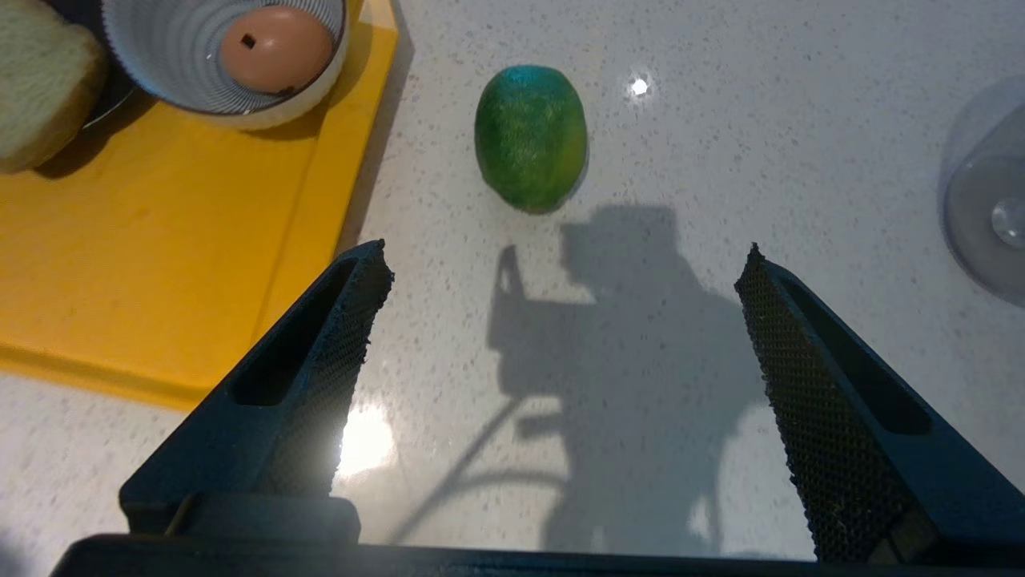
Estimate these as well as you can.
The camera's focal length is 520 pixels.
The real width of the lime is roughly 0.06 m.
